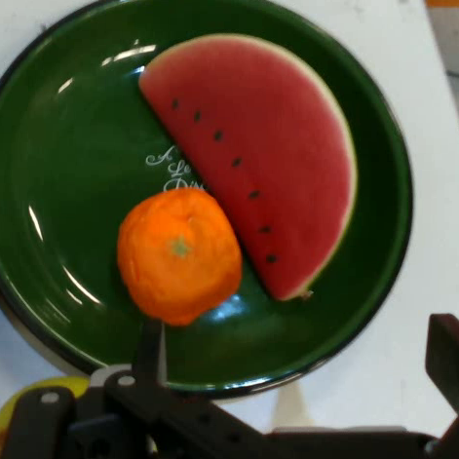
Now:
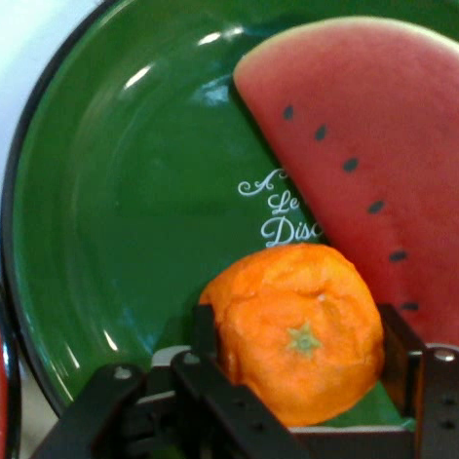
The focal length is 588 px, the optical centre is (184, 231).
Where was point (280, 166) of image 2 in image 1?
[175, 143]
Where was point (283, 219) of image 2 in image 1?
[179, 180]
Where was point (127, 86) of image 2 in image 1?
[60, 90]
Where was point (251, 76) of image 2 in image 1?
[149, 81]
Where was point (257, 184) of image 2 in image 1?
[160, 156]
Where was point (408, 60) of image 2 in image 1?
[247, 61]
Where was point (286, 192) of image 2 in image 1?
[182, 161]
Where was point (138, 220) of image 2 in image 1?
[72, 185]
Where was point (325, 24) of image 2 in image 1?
[194, 41]
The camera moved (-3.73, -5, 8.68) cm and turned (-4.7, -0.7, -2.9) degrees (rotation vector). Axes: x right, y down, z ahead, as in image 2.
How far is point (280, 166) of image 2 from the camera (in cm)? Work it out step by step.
Same point in image 1: (175, 143)
Lens distortion: small
Without the rotation = (175, 143) rotated by (4.7, 0.7, 2.9) degrees = (188, 93)
Parallax in x = 188 - 280 = -92 px
Pixels from centre = 188 - 184 = 4 px
Depth = (focal length * move right - pixels from centre * move ahead) / parallax = (588 * (-3.73) - 4 * 8.68) / (-92) = (-2193.24 - 34.72) / (-92) = -2227.96 / (-92) = 24.2 cm
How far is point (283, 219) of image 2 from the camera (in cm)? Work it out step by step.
Same point in image 1: (179, 180)
Lens distortion: small
Without the rotation = (179, 180) rotated by (4.7, 0.7, 2.9) degrees = (190, 131)
Parallax in x = 190 - 283 = -93 px
Pixels from centre = 190 - 184 = 6 px
Depth = (focal length * move right - pixels from centre * move ahead) / parallax = (588 * (-3.73) - 6 * 8.68) / (-93) = (-2193.24 - 52.08) / (-93) = -2245.32 / (-93) = 24.1 cm
